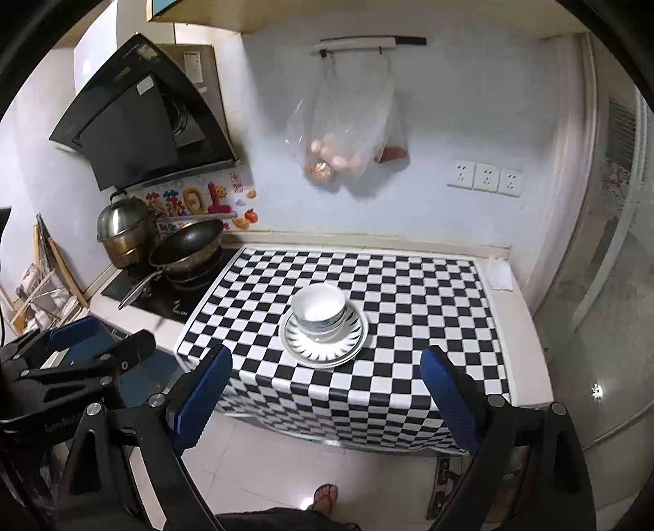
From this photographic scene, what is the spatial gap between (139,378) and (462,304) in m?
1.619

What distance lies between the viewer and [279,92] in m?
0.602

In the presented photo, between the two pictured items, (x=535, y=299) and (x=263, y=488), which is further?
(x=263, y=488)

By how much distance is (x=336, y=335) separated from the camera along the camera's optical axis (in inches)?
22.54

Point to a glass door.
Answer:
(613, 286)

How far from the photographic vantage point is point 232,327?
652 mm

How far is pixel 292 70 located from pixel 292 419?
1010 millimetres

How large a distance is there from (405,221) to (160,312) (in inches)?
34.95

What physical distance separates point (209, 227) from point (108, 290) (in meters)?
0.631

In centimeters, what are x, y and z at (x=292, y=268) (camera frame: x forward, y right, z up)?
(83.3, -10.8, 3.2)

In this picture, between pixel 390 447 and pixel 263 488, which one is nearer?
pixel 390 447

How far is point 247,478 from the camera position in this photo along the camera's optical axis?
35.20 inches

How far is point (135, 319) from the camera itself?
705 millimetres

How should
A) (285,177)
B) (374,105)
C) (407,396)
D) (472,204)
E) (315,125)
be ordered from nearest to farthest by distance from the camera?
(407,396)
(374,105)
(315,125)
(472,204)
(285,177)

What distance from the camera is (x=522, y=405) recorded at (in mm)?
377

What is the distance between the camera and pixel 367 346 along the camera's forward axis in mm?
570

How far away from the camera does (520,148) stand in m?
0.511

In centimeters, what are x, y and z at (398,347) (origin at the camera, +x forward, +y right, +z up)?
(55.6, 17.1, -16.3)
